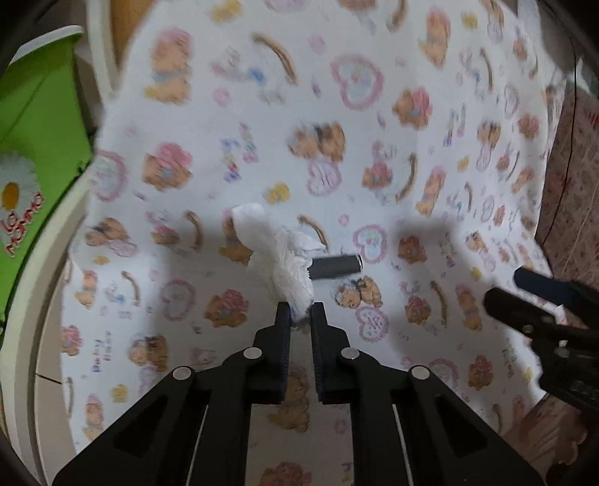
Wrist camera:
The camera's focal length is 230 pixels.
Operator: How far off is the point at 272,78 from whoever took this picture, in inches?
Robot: About 4.1 inches
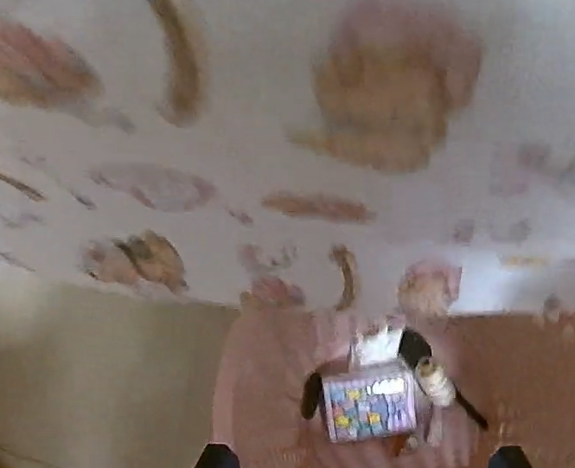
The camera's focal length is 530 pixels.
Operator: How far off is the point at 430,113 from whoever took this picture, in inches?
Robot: About 3.1 inches
